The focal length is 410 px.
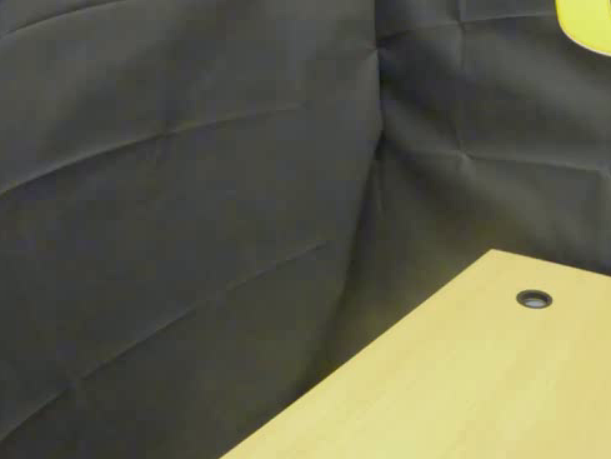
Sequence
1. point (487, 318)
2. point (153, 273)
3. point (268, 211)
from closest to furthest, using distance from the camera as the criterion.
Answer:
point (487, 318)
point (153, 273)
point (268, 211)

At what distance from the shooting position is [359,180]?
1.050 meters

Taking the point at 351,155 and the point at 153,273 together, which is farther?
the point at 351,155

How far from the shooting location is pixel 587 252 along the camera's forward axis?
663mm

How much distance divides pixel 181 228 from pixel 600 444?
2.533 ft

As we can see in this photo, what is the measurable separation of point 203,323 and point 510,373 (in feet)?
1.995

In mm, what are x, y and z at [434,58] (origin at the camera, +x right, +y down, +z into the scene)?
(273, -506, 896)

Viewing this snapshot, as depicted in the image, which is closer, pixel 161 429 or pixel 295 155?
pixel 161 429

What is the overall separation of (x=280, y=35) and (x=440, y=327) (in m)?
0.761

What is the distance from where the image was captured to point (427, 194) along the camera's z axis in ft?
3.172

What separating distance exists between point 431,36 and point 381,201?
534 millimetres

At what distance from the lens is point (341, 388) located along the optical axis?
1.559 ft

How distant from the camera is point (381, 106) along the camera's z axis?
3.442ft

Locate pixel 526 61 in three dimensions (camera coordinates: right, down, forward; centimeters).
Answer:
(42.6, -45.0, 71.6)

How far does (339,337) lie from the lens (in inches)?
42.59

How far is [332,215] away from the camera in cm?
100.8

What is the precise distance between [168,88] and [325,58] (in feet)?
1.337

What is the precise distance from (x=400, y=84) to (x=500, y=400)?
0.902 meters

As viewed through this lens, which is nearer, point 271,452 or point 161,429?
point 271,452

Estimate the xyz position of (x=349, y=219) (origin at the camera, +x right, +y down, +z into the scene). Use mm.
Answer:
(113, -30, 1048)

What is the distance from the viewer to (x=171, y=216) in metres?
0.732

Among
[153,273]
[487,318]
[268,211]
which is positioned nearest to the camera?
[487,318]

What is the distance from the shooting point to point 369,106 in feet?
3.366
